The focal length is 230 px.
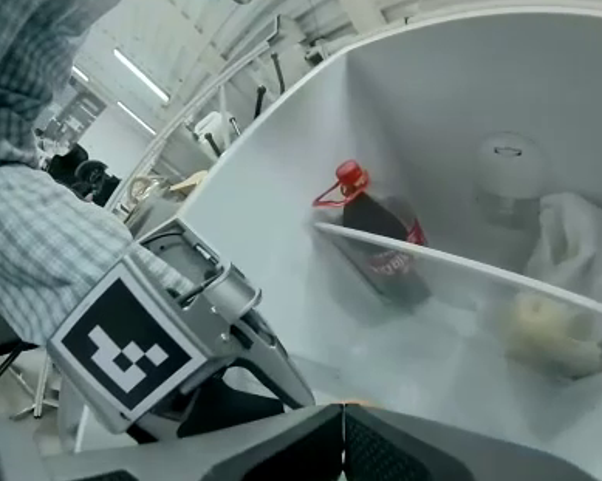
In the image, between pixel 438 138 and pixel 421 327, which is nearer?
pixel 438 138

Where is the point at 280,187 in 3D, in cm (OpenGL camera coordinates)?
(-2.5, 6.5, -29.7)

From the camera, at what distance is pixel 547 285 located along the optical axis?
0.372ft

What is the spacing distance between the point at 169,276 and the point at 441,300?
17.82 inches

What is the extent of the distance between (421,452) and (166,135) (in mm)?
1112

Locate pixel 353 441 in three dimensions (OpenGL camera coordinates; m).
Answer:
(0.020, -0.085, -0.074)

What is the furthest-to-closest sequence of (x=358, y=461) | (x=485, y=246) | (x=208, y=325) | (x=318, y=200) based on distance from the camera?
1. (x=485, y=246)
2. (x=318, y=200)
3. (x=208, y=325)
4. (x=358, y=461)

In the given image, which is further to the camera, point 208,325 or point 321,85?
point 321,85

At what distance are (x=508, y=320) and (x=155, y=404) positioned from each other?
1.182 feet

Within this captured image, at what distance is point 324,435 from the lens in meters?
0.073

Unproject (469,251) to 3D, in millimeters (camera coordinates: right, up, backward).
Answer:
(334, -7, -400)

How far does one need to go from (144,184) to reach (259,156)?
1.071 meters

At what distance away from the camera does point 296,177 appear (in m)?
0.306

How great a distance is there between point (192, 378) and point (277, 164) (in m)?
0.247

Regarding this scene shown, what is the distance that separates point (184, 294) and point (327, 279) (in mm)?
267

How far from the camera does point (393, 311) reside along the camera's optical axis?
17.89 inches

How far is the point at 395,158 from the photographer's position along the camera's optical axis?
390 millimetres

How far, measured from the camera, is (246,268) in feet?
0.947

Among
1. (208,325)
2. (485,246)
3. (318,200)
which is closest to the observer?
(208,325)

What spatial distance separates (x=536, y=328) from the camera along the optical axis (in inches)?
6.72

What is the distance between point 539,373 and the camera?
0.214m

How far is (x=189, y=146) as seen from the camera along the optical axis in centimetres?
106.2

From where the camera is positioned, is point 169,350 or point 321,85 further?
point 321,85
